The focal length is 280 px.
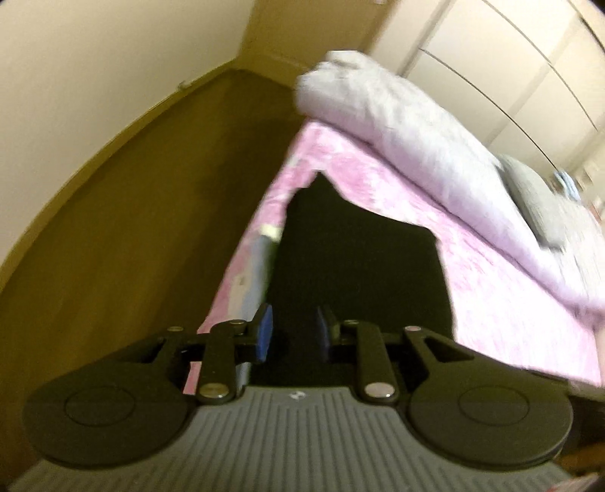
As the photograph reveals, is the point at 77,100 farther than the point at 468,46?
No

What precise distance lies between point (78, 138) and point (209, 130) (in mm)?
706

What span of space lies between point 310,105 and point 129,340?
868 millimetres

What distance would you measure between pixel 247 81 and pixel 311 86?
1348 millimetres

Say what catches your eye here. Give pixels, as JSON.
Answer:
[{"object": "black cloth", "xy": [360, 265]}]

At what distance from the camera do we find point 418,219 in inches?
25.81

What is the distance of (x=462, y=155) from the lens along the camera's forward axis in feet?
2.415

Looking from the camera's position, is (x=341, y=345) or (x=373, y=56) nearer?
(x=341, y=345)

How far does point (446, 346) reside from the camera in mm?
76

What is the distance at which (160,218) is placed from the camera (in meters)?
0.980

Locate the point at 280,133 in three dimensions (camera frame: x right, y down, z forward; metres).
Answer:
(-0.088, -0.611, 1.515)

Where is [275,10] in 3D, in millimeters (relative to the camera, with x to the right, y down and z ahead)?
(-136, -1556, 1418)

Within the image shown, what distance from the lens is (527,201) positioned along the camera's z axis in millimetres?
784

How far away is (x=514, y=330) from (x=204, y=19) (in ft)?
6.007

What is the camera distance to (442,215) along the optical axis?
0.716m

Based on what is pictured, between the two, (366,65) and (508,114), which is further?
(508,114)

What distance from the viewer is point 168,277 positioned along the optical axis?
2.886 ft

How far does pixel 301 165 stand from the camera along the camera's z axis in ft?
1.888
